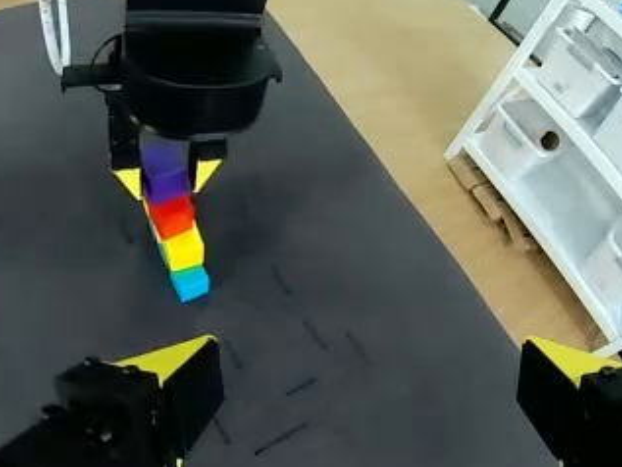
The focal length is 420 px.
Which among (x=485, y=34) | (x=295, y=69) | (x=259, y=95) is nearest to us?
(x=259, y=95)

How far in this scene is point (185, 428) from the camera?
0.093 m

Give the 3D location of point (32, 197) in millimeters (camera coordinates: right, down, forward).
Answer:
(-324, -32, 398)

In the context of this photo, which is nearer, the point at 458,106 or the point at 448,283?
the point at 448,283

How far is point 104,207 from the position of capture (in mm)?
421

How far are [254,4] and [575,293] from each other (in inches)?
65.80

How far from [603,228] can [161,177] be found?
1.934 meters

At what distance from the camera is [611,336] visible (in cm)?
131.1

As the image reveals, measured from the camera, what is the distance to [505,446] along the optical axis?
0.383 m

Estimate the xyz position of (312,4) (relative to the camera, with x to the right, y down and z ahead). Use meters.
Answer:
(-0.033, -1.404, 2.292)

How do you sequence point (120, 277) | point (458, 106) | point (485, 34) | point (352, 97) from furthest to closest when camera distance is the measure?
point (485, 34) → point (458, 106) → point (352, 97) → point (120, 277)

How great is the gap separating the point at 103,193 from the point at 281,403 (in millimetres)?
293

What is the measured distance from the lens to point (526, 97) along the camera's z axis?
1546 mm

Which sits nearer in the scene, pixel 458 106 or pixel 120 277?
pixel 120 277

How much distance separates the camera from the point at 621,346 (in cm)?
126.7

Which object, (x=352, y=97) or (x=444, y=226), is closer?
(x=444, y=226)

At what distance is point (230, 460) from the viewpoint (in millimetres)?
324

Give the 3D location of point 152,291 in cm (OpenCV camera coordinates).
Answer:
(-15.9, 5.9, 39.0)

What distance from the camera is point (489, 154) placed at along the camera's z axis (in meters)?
1.610

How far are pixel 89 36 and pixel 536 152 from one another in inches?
58.09

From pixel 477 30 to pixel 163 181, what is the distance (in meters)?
3.288

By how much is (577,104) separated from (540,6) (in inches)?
87.93

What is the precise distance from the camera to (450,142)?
189.0cm
